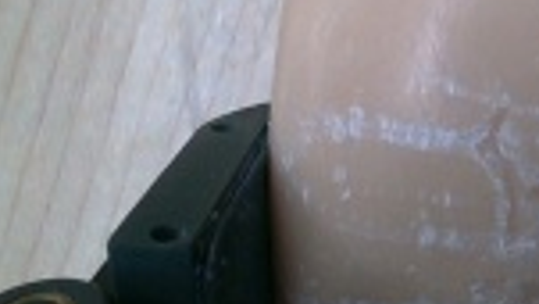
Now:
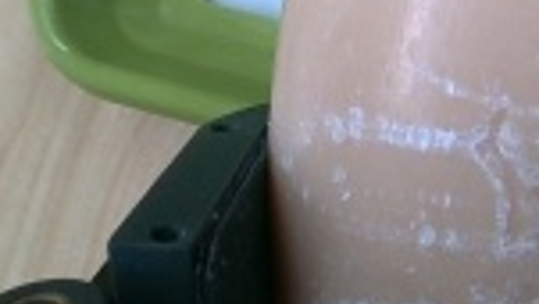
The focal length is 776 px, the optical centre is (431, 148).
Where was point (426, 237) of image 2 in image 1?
moved
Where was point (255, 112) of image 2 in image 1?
on the gripper
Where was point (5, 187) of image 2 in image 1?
out of view
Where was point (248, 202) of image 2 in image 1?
on the gripper
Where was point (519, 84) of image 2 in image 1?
moved
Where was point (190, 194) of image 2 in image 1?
on the gripper
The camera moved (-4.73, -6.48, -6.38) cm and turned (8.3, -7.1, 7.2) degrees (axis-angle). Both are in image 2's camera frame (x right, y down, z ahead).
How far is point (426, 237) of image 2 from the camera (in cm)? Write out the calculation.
Match in image 1: it moved, so can't triangulate
Depth ≈ 7.8 cm
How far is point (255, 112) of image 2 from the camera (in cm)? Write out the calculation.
Match in image 1: it moves with the camera, so can't triangulate
Depth ≈ 9.9 cm
